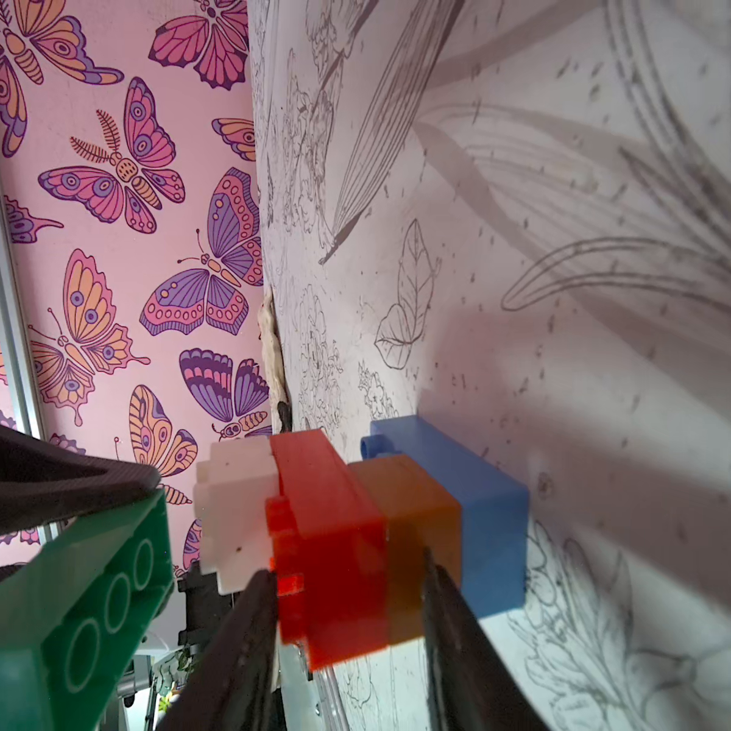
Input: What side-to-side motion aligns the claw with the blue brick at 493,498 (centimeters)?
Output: 3 to the right
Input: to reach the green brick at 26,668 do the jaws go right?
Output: no
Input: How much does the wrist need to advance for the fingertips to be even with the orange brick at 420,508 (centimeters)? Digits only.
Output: 1
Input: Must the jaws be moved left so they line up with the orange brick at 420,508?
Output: no
